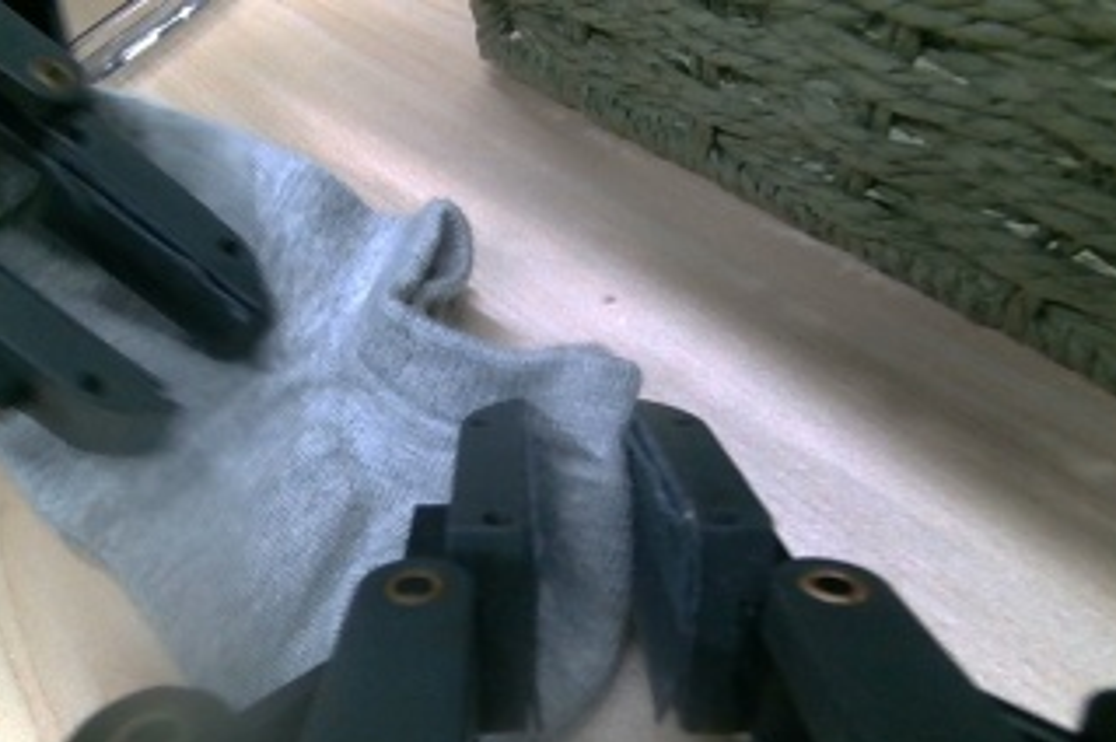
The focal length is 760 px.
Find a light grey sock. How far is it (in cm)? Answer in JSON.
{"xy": [239, 523], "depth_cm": 10.6}
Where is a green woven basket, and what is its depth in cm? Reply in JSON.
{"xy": [1002, 141], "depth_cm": 9.1}
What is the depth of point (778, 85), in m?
0.111
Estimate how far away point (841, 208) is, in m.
0.117
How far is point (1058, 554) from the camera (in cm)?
9.8
